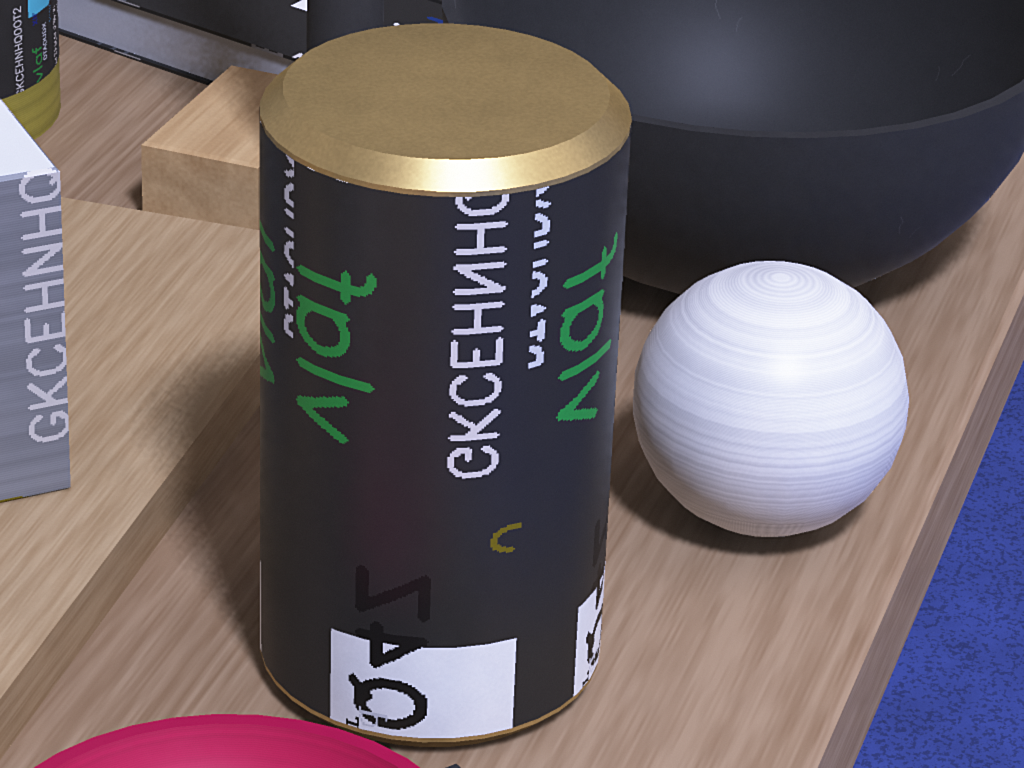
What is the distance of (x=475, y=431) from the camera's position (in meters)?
0.583

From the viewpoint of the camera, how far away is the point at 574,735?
2.051ft

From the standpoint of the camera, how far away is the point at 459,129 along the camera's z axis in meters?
0.571

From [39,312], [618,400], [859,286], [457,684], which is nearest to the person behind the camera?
[457,684]

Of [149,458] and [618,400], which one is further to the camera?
[618,400]

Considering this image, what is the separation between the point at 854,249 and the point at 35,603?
0.212m

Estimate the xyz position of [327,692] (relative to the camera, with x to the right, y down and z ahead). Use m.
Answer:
(-0.034, 0.057, 0.616)

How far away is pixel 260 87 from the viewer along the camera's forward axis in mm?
824

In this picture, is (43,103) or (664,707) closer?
(664,707)

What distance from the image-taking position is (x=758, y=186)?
0.720 meters

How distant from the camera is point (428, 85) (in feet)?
1.923

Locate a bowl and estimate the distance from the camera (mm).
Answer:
(795, 84), 842 mm

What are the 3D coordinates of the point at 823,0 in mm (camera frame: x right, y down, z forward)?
(79, -98, 841)

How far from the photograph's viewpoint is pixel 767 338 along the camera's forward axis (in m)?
0.657

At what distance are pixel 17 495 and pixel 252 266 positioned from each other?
0.113 meters

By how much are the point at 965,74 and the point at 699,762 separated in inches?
10.12

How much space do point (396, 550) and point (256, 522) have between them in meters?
0.098

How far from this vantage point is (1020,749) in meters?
1.858
